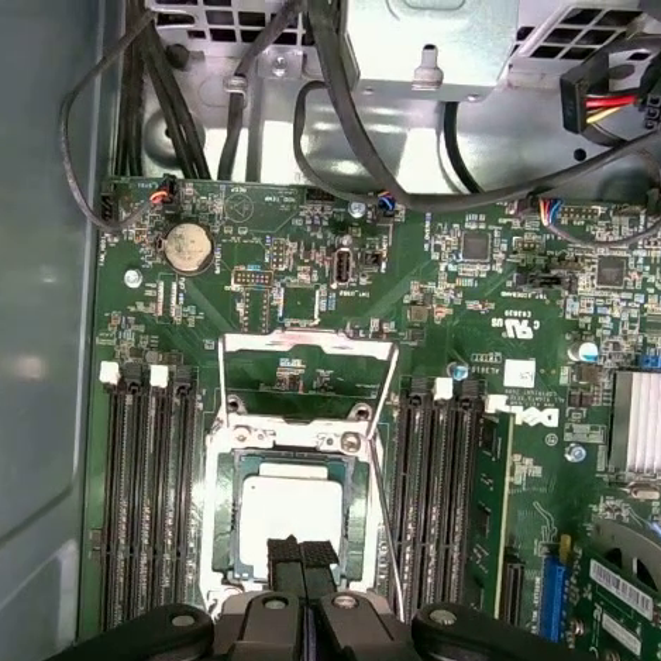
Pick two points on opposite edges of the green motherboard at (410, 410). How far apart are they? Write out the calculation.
True span: about 22.6 cm
Edge pixels: (90, 409), (612, 411)
Apparent span = sqrt((612 - 90)^2 + (411 - 409)^2) = 522 px
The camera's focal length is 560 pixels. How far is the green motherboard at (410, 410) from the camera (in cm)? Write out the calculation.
Depth = focal length * true span / apparent span = 560 * 22.6 / 522 = 24.2 cm
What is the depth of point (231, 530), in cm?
24.1
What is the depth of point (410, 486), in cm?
23.8
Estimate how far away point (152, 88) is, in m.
0.255
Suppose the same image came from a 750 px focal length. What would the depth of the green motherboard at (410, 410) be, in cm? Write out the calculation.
Depth = focal length * true span / apparent span = 750 * 22.6 / 522 = 32.5 cm
